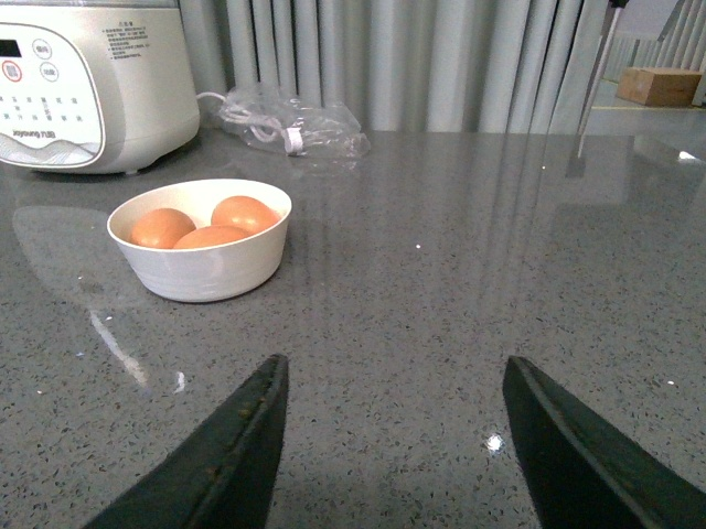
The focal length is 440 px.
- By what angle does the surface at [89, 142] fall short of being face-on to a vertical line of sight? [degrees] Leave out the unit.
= 90
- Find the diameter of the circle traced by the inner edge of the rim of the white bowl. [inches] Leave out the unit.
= 4.4
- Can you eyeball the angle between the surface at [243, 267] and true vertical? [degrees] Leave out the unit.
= 15
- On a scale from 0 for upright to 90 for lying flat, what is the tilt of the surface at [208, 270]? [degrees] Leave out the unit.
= 16
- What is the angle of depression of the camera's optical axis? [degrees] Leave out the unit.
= 30
